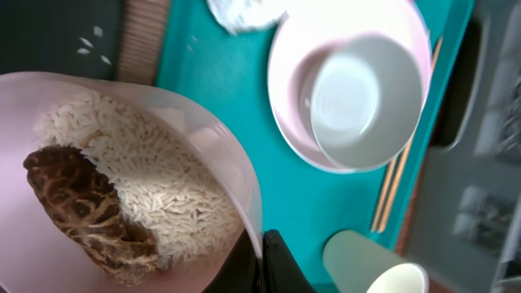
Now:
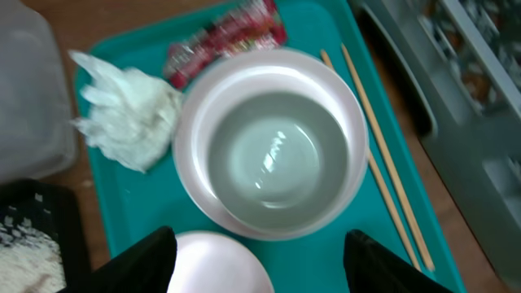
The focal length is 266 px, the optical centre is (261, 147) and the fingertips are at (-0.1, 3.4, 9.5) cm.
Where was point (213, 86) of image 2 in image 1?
out of view
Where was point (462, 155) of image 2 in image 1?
[455, 174]
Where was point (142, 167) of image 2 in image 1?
[236, 30]
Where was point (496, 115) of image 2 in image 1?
[504, 163]
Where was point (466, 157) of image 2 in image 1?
[457, 176]
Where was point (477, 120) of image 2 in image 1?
[489, 158]
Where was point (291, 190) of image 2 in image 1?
[336, 132]
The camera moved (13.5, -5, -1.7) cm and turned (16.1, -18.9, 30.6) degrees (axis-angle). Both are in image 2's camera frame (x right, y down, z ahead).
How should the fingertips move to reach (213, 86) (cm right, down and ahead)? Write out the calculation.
In image 1: out of view, so can't triangulate
Depth: about 26.7 cm
Right of the camera = (x - centre x) * depth / focal length = (213 - 261) * 26.7 / 266 = -4.8 cm
Down from the camera = (y - centre y) * depth / focal length = (86 - 147) * 26.7 / 266 = -6.1 cm
From the fingertips = (right, down, depth) - fingertips = (-4.8, -6.1, 26.7) - (-0.1, 3.4, 9.5) = (-4.7, -9.5, 17.2) cm
Is that point where the fingertips would close? no
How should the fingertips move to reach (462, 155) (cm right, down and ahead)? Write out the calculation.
In image 1: (455, 174)
Lens distortion: small
With the camera's turn undone = (455, 174) rotated by (-16.1, 18.9, -30.6) degrees = (643, 97)
Parallax in x = 643 - 462 = 181 px
Pixels from centre = 643 - 261 = 382 px
Depth = (focal length * move right - pixels from centre * move ahead) / parallax = (266 * 13.5 - 382 * (-1.7)) / 181 = (3591 - (-649.4)) / 181 = 4240.4 / 181 = 23.4 cm
Right of the camera: about 18.0 cm
Down from the camera: about 0.8 cm
From the fingertips = (right, down, depth) - fingertips = (18.0, 0.8, 23.4) - (-0.1, 3.4, 9.5) = (18.1, -2.6, 13.9) cm
Is that point where the fingertips would close? no
